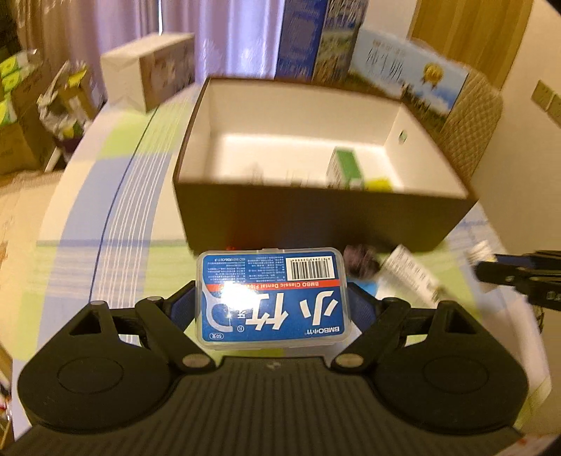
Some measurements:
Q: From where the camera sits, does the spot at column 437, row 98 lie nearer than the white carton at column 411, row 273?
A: No.
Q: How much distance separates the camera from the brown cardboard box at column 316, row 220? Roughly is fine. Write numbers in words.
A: Ten inches.
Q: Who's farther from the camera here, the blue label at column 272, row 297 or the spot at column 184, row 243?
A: The spot at column 184, row 243.
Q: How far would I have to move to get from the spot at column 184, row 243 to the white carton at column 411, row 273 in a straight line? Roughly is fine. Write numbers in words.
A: Eleven inches.
